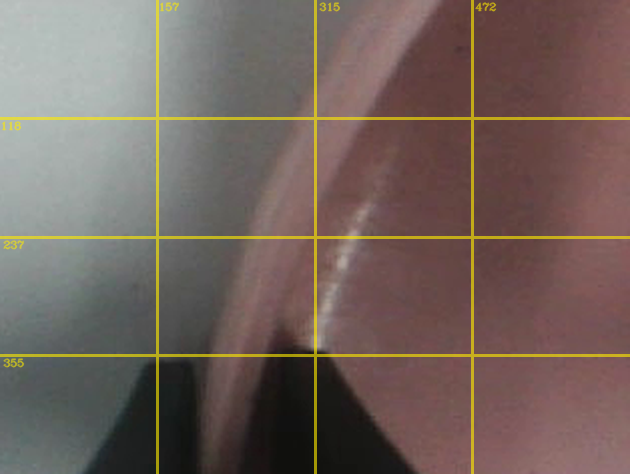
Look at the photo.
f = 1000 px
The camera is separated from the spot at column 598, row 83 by 12.6 centimeters.
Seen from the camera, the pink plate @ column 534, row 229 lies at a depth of 13.0 centimeters.
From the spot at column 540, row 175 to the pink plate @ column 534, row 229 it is 0.7 centimeters.
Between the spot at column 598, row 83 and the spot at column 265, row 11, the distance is 4.2 centimeters.
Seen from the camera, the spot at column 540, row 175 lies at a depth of 12.8 centimeters.
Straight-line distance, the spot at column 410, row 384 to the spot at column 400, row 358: 0.4 centimeters.
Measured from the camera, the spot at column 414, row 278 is 12.6 centimeters away.
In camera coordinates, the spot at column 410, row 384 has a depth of 13.0 centimeters.
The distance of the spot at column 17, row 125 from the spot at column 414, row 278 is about 5.2 centimeters.
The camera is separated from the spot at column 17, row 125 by 11.4 centimeters.
